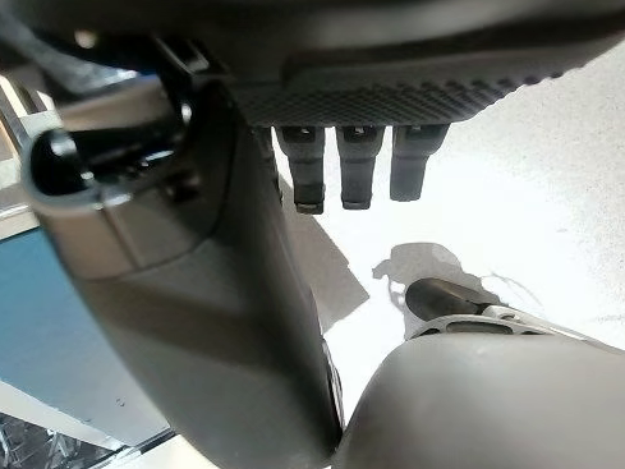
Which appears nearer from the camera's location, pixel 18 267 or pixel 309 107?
pixel 309 107

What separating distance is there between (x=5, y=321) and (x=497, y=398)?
0.206m

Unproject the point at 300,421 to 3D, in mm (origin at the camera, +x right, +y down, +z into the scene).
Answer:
(-2, 41, 81)

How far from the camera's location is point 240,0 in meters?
0.051

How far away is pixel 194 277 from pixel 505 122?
0.702 meters

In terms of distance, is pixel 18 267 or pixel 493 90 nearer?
pixel 493 90

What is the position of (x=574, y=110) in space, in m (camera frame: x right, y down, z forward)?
(0.406, -0.190, 0.615)

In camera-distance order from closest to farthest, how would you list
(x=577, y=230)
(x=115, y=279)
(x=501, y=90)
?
(x=115, y=279), (x=501, y=90), (x=577, y=230)

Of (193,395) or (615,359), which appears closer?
(193,395)

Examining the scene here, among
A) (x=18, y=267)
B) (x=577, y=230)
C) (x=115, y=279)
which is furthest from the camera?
(x=577, y=230)

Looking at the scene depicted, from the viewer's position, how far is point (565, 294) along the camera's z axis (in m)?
0.583

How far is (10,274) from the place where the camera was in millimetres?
161

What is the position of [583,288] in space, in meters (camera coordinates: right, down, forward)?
(0.413, 0.082, 0.577)

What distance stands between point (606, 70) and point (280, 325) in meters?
0.754

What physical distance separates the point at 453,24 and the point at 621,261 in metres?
0.679

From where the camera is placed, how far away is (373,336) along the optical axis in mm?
675

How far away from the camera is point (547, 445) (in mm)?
70

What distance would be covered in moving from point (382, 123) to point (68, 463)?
0.601 metres

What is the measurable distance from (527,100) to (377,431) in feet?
2.267

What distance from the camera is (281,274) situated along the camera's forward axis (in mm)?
67

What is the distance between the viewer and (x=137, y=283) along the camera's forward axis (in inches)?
2.11

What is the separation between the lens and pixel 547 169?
0.618 meters

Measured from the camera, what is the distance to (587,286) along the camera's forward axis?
1.889 ft
